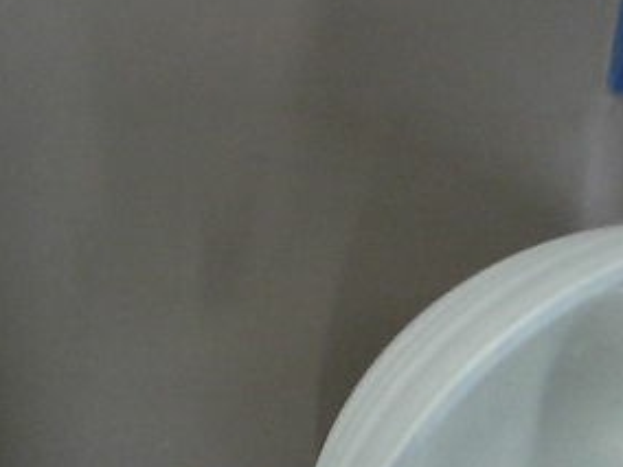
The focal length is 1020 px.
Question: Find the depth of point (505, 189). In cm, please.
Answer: 22.7 cm

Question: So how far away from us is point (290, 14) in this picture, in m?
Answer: 0.204 m

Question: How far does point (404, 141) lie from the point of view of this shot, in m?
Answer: 0.217 m

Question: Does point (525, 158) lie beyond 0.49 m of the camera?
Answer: no

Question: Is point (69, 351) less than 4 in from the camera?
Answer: no

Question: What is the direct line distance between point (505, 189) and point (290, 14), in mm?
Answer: 62 mm

